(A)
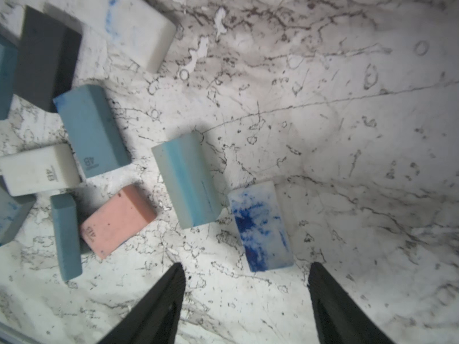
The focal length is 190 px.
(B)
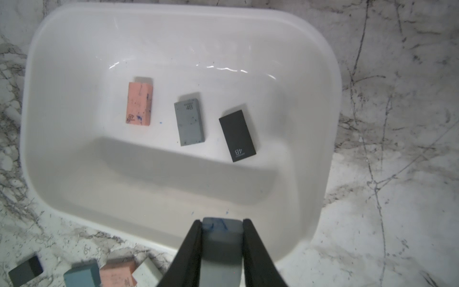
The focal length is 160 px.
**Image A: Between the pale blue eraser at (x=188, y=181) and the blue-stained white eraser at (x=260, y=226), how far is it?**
It's about 0.044 m.

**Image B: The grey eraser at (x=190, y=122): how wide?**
Maybe 0.026 m.

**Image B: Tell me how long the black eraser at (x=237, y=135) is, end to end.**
around 0.044 m

